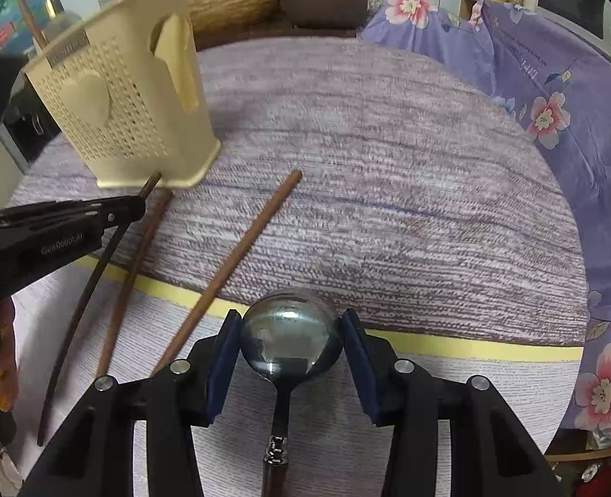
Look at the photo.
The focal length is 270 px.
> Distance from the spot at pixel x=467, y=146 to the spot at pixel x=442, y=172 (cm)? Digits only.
6.1
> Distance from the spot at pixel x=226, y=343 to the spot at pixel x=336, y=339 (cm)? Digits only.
4.4
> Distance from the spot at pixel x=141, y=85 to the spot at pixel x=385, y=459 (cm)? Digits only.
24.0
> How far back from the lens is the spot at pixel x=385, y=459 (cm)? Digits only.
9.4
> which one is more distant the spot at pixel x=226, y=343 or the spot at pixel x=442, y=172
spot at pixel x=442, y=172
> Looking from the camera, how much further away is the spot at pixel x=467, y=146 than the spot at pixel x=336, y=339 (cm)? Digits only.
10.5
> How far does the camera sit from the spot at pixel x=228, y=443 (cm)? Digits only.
10.2
